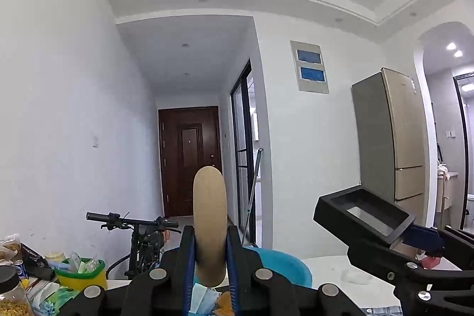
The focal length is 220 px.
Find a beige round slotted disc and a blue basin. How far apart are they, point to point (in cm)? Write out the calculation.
Beige round slotted disc: at (209, 213), depth: about 11.0 cm
Blue basin: at (295, 267), depth: about 44.0 cm
Gap across the image: about 27.5 cm
Depth gap = 44.0 - 11.0 = 33.0 cm
Straight-line distance = sqrt(gap across the image^2 + depth gap^2) = sqrt(27.5^2 + 33.0^2) = 43.0 cm
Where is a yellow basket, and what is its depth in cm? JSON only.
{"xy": [83, 278], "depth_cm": 42.4}
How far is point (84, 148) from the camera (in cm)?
116.3
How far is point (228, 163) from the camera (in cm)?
383.0
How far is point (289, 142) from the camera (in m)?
1.663
